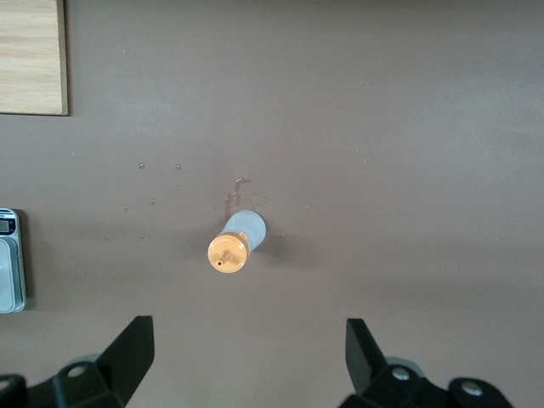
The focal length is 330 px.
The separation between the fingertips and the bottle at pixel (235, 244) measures 10.8 inches.
